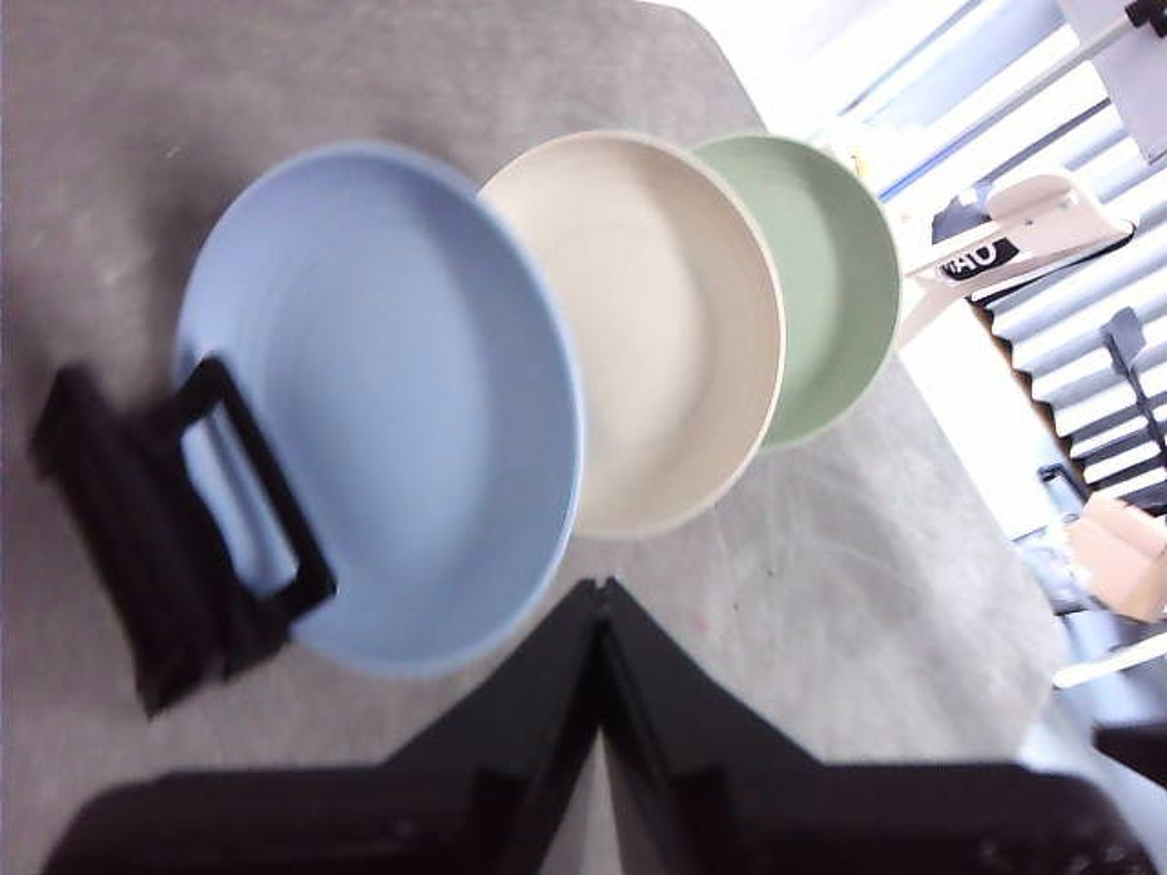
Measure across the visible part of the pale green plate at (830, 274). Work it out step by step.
True size ≈ 16.5 cm
Opposite edges: (779, 137), (845, 408)
Apparent size = √((845 - 779)² + (408 - 137)²) = 279 px
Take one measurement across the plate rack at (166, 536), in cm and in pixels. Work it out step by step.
True size ≈ 8.3 cm
Opposite edges: (87, 551), (278, 464)
Apparent size = √((278 - 87)² + (551 - 464)²) = 210 px
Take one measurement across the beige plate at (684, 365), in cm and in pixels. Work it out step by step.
True size ≈ 18.8 cm
Opposite edges: (600, 131), (705, 507)
Apparent size = √((705 - 600)² + (507 - 131)²) = 390 px
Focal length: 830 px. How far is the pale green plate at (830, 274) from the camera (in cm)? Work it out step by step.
Distance = focal length × true size / apparent size = 830 × 16.5 / 279 = 49.1 cm
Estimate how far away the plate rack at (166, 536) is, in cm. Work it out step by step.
Distance = focal length × true size / apparent size = 830 × 8.3 / 210 = 32.8 cm
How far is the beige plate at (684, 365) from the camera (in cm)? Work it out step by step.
Distance = focal length × true size / apparent size = 830 × 18.8 / 390 = 40.0 cm
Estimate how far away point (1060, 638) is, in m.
0.844
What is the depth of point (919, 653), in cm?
68.3
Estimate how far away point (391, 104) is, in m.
0.572
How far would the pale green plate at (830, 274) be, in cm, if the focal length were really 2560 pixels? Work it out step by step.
Distance = focal length × true size / apparent size = 2560 × 16.5 / 279 = 151.4 cm
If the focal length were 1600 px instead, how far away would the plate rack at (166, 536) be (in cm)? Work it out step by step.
Distance = focal length × true size / apparent size = 1600 × 8.3 / 210 = 63.2 cm
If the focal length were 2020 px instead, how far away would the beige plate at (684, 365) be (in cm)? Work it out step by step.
Distance = focal length × true size / apparent size = 2020 × 18.8 / 390 = 97.4 cm
